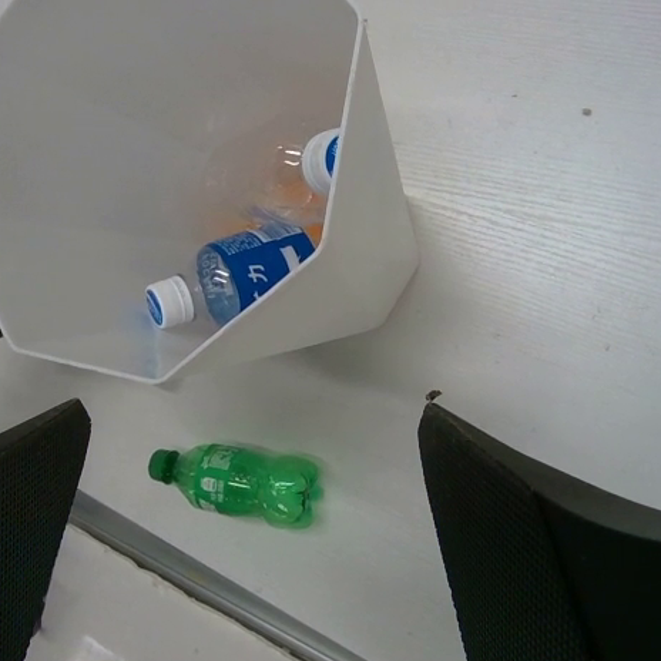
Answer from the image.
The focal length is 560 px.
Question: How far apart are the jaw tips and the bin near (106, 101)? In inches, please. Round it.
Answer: 11 inches

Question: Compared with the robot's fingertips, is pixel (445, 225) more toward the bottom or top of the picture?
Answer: top

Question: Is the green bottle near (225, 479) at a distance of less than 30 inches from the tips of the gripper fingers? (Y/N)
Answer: Y

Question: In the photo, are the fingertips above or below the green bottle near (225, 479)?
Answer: above

